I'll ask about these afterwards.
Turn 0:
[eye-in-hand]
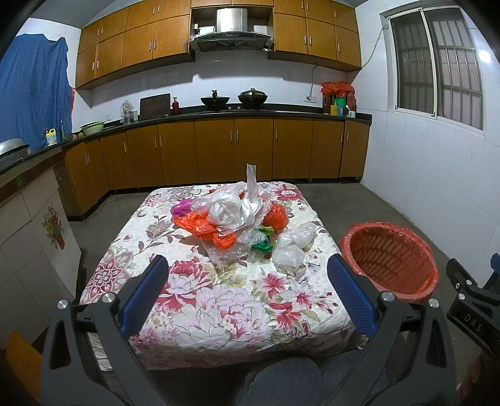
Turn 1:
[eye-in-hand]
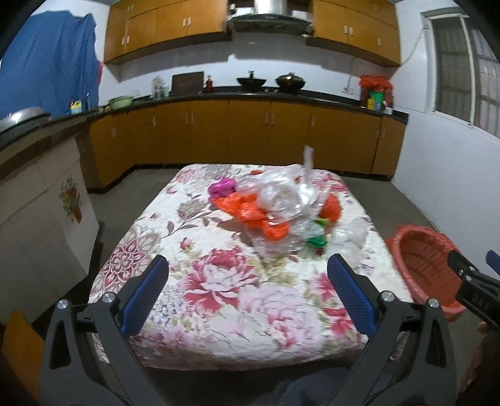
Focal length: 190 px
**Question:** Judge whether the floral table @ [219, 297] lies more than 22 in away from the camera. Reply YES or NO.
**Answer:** NO

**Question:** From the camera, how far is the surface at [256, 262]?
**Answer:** The surface at [256, 262] sits about 12.0 in away.

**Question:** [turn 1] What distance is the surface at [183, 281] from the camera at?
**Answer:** I'd say 10.4 in.

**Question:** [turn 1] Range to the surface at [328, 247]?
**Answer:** Looks like 13.0 in.

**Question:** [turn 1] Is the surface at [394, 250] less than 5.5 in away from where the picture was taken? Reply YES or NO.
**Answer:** NO

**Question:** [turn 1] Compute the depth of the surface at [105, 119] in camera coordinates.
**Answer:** Depth: 51.1 in.

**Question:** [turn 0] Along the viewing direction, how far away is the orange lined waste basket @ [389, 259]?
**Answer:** Approximately 18.0 in.

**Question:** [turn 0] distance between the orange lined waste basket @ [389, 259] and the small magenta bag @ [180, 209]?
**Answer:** Best guess: 24.8 in.

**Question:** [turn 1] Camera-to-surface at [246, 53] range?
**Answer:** Somewhere near 67.6 in.

